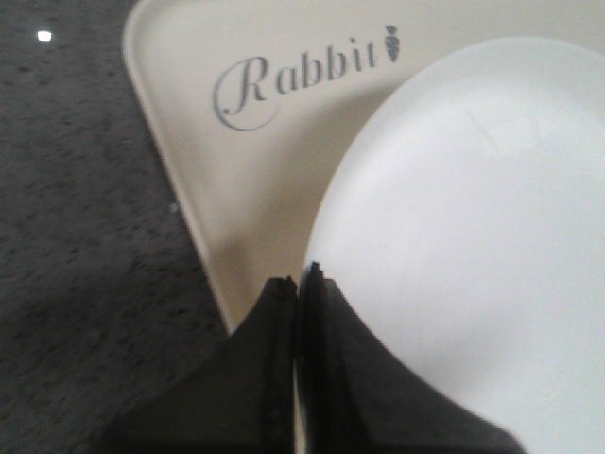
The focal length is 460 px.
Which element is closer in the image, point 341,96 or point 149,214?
point 149,214

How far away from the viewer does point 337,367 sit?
80mm

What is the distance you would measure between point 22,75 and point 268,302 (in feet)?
0.48

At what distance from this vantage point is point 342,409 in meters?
0.07

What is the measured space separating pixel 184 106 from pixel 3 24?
7.7 centimetres

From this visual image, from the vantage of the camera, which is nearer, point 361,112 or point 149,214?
point 149,214

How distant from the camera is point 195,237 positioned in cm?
17.7

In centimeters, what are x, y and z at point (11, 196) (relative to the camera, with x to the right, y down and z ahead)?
(-10.7, -0.4, 17.1)

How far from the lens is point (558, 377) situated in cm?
18.6

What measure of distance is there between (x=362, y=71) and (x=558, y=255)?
0.12 m

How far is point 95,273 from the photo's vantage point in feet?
0.56

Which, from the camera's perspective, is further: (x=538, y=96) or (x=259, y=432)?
(x=538, y=96)

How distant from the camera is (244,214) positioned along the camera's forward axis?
0.19 m

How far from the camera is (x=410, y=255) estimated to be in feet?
0.54

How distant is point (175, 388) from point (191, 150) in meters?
0.13

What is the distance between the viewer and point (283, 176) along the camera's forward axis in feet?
0.65

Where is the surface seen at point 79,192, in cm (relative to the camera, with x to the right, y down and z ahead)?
(-8.5, -0.5, 17.8)

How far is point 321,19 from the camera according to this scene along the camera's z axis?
224 millimetres

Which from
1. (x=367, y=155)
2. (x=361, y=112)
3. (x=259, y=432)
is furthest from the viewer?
(x=361, y=112)

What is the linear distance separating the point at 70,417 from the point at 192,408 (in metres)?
0.12

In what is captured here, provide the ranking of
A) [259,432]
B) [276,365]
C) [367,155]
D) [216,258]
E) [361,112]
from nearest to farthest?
[259,432] < [276,365] < [367,155] < [216,258] < [361,112]

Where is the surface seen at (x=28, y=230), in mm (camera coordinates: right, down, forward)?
(-100, 9, 170)

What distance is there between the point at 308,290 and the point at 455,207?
75 millimetres
